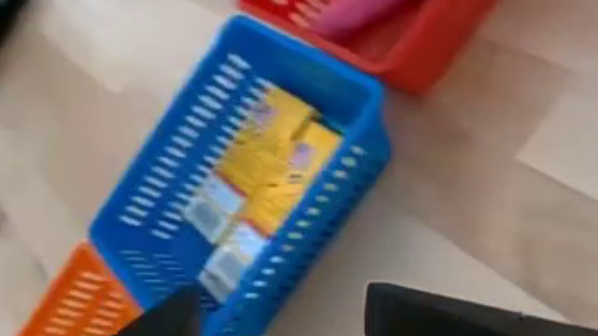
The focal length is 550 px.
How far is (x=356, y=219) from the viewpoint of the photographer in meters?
0.294

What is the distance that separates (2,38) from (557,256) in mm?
568

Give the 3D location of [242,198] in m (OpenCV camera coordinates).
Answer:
(-0.033, 0.018, 0.319)

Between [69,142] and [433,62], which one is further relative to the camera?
[69,142]

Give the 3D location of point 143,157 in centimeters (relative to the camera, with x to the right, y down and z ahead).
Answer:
(-8.9, -0.6, 31.1)

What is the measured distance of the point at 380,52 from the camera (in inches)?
12.60

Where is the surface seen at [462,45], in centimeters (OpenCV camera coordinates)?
(8.1, -6.1, 29.5)

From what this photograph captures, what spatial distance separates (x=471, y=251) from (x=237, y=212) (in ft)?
0.419

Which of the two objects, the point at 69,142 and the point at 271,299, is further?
the point at 69,142

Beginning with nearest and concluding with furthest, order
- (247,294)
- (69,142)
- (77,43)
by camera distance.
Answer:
(247,294)
(69,142)
(77,43)

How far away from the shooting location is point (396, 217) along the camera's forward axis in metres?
0.284

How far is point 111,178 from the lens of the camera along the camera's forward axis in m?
0.406

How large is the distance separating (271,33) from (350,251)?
0.120 m

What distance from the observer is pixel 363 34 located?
1.074ft

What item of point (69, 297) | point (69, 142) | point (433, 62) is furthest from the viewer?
point (69, 142)

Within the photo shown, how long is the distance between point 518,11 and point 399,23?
59 millimetres

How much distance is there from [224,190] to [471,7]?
16.0 cm

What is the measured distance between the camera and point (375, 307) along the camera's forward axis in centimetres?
10.1

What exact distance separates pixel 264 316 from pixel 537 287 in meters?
0.127

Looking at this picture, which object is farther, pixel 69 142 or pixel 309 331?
pixel 69 142

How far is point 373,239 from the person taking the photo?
0.285 metres

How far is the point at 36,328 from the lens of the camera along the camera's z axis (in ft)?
1.018

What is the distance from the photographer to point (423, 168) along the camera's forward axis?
0.943ft
